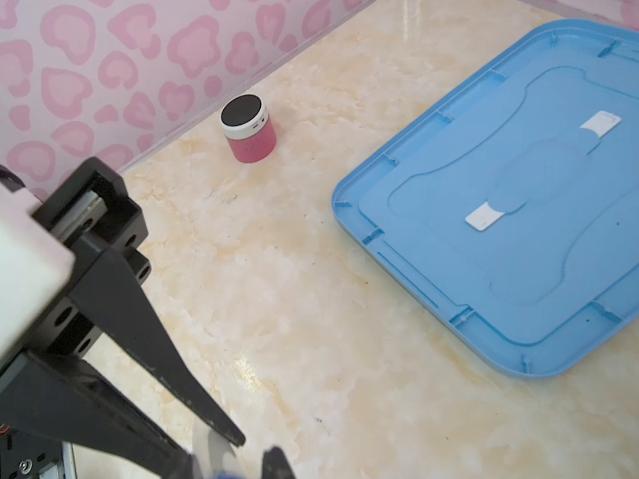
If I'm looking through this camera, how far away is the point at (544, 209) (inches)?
Roughly 15.9 inches.
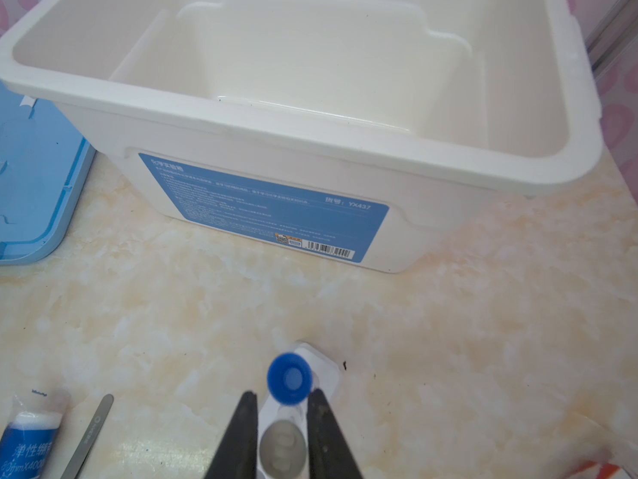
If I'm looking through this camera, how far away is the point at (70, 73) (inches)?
Roughly 7.2 inches.
